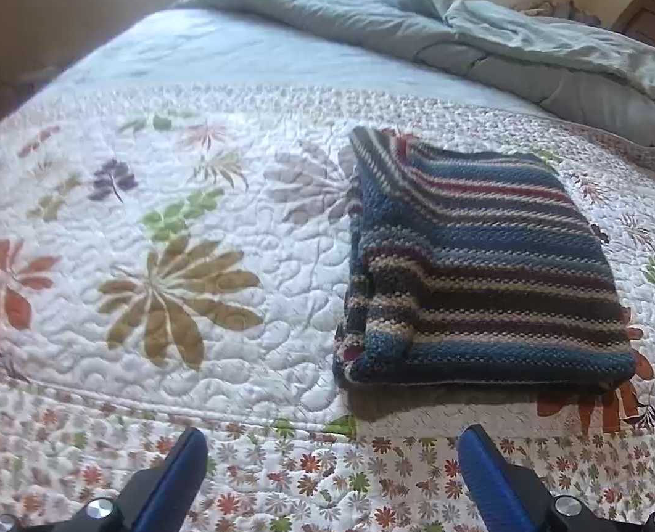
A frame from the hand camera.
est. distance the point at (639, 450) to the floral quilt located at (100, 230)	22.7 in
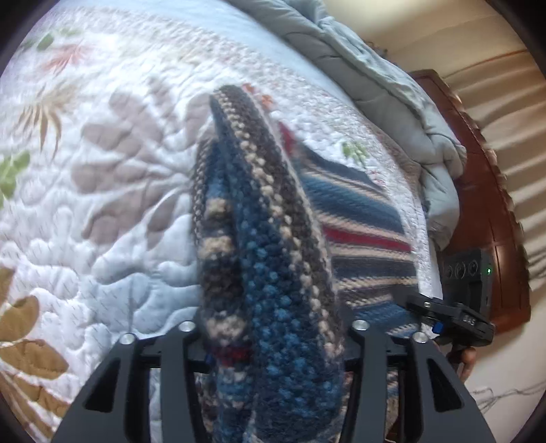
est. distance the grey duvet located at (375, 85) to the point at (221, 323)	28.1 in
